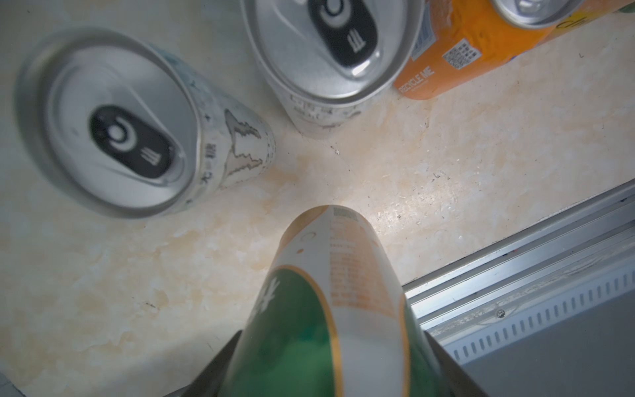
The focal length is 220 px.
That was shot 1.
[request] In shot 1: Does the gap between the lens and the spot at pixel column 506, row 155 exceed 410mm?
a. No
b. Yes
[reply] a
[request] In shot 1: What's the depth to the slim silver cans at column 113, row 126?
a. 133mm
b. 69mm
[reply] b
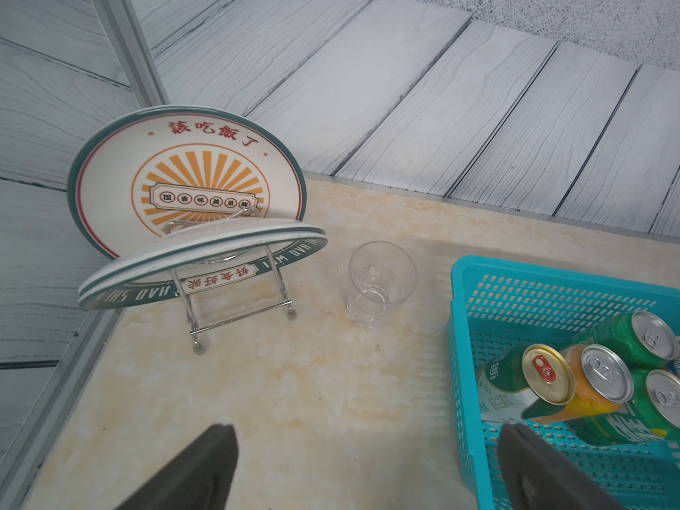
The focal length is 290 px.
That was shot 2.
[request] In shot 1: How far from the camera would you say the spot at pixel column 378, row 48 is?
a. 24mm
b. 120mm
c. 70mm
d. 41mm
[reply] c
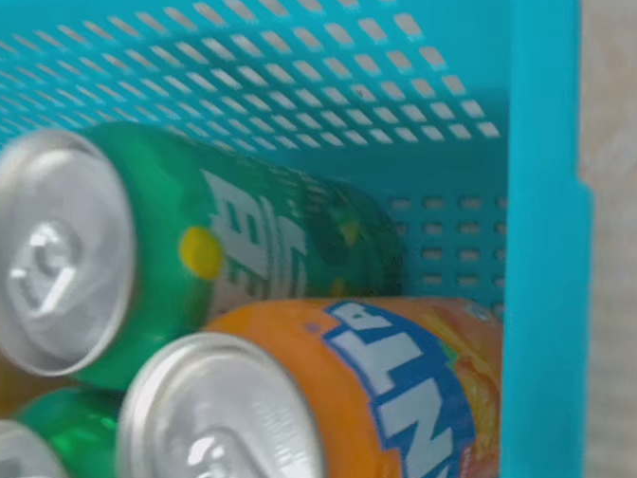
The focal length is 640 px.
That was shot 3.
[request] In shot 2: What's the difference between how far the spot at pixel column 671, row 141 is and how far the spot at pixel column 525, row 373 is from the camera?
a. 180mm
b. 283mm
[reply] a
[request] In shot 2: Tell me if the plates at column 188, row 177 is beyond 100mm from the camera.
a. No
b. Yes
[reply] b
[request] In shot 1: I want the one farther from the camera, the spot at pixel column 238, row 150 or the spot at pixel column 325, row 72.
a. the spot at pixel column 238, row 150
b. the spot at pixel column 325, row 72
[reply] a
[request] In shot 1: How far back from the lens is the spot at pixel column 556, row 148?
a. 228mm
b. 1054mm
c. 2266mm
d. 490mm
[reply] a
